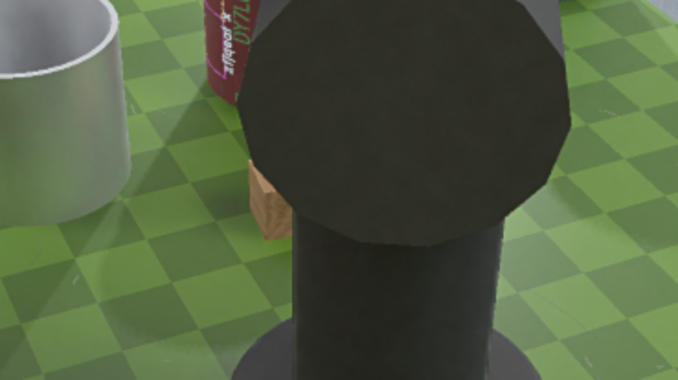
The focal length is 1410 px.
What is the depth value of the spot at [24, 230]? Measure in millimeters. 663 mm
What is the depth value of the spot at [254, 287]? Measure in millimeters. 632 mm
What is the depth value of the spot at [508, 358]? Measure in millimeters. 545 mm
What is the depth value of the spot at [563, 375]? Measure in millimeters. 589 mm
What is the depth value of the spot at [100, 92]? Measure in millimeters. 648 mm
